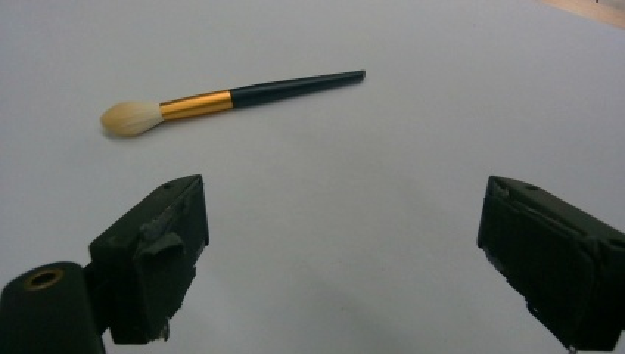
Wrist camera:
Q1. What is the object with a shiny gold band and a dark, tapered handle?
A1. A soft-bristled brush, like a makeup brush

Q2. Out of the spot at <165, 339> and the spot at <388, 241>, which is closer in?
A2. The spot at <165, 339> is closer.

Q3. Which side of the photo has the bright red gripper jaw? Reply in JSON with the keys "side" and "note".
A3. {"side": null, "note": "Neither gripper jaw is bright red; both are dark, close to black."}

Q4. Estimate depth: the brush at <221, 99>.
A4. 21.4 cm or so.

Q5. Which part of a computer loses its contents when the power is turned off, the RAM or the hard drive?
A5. The RAM

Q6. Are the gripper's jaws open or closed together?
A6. The gripper's jaws are open, with a wide gap between them.

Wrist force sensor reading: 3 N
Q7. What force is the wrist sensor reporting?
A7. 3 N

